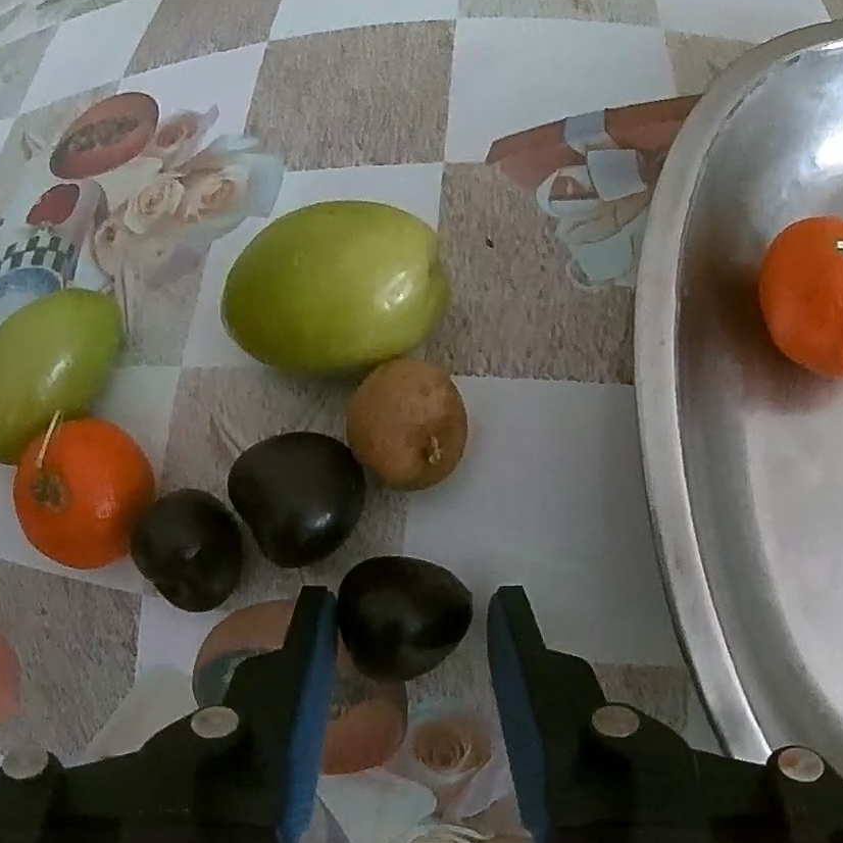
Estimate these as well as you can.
If the photo is rotated 180 degrees, on which side of the small orange at x=830, y=284 does the tangerine at x=82, y=486 appear, left or right? Return JSON.
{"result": "right"}
With 12 o'clock as straight ahead, which is closer to the direction of the small orange at x=830, y=284 for a viewer at the camera looking where it looks: 9 o'clock or 3 o'clock? Return JSON.
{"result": "3 o'clock"}
In a horizontally flipped copy of this photo, is the tangerine at x=82, y=486 to the left or right of the small brown fruit at x=405, y=417? Return JSON.
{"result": "right"}
If the photo is trimmed a little at a time from the bottom, which of the small orange at x=830, y=284 or the tangerine at x=82, y=486 gets cut off first? Return JSON.
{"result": "the tangerine"}
With a gradient filter shading the upper part of the frame, which of the small orange at x=830, y=284 or the small brown fruit at x=405, y=417 receives heavier shading? Return JSON.
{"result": "the small orange"}
